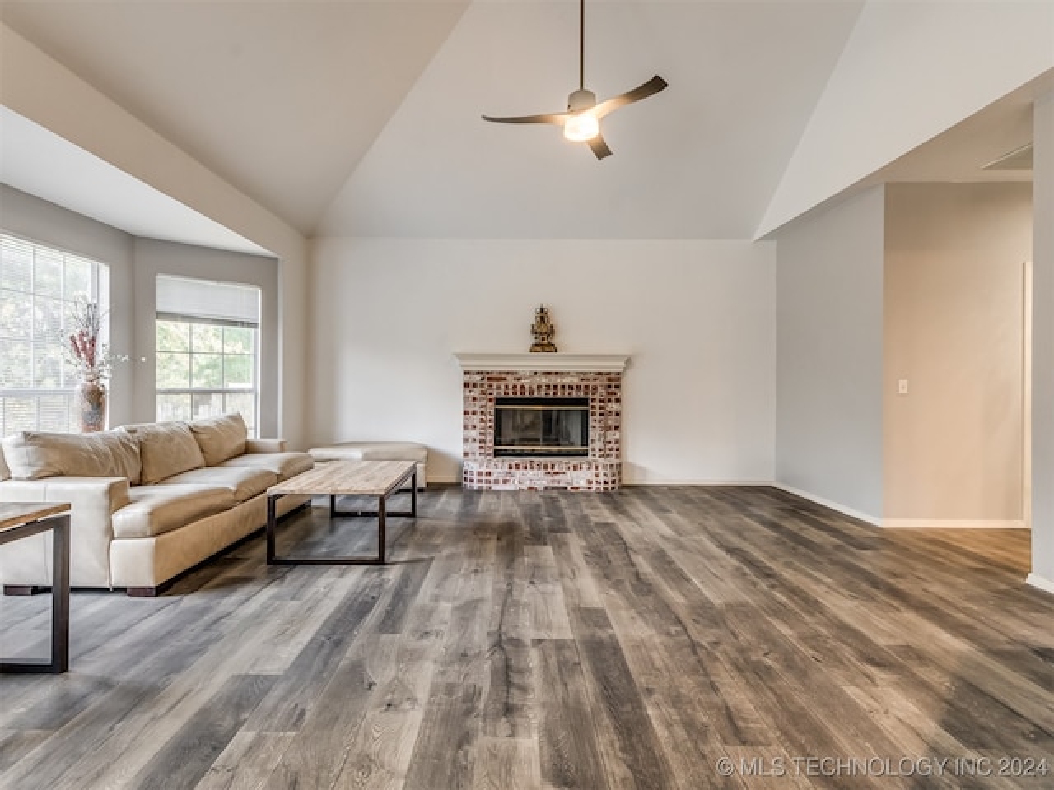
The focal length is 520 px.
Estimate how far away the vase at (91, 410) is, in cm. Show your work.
Edge pixels: (91, 380), (91, 432)
Real size ≈ 39.8 cm
Size in pixels = 432 − 380 = 52 px
Depth = focal length × real size ÷ size in pixels = 520 × 39.8 ÷ 52 = 398.0 cm
